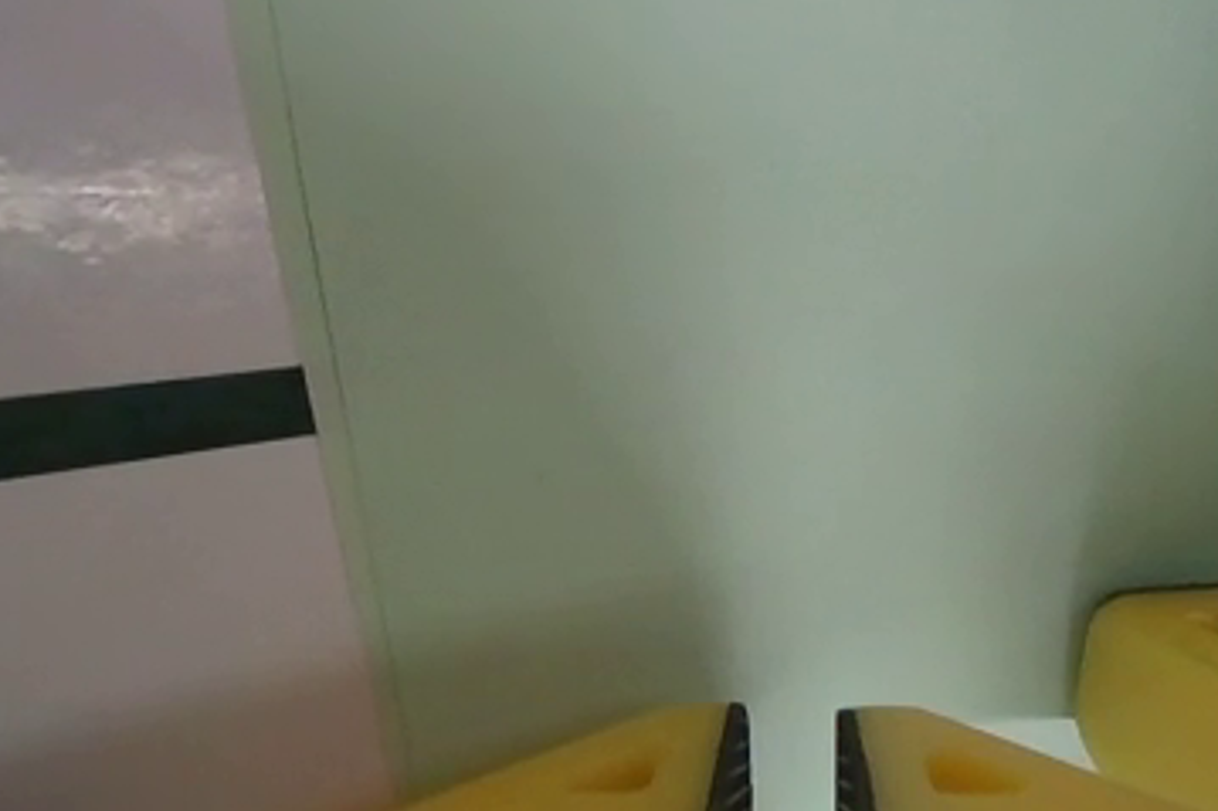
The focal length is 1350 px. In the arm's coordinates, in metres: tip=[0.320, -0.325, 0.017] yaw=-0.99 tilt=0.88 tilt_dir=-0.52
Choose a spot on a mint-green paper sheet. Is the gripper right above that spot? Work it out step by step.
Mint-green paper sheet: at (748, 28)
Going straight down, the gripper lands at: (710, 729)
Gap right in the image ≈ 0.002 m
Gap up in the image ≈ 0.051 m
Image right, in the arm's axes = (cos(yaw), sin(yaw)) = (cos(-0.99), sin(-0.99)) = (0.549, -0.836)
Image up, in the arm's axes = (-sin(yaw), cos(yaw)) = (0.836, 0.549)
Move = gap right * image right + gap up * image up = 0.002 * (0.549, -0.836) + 0.051 * (0.836, 0.549) = (0.044, 0.026) m
Goal = tip + move = (0.320, -0.325) + (0.044, 0.026) = (0.364, -0.299) m
Distance to move = sqrt(0.044^2 + 0.026^2) = 0.051 m
Lined up (within 0.02 m)? 0.051 >= 0.02, so no
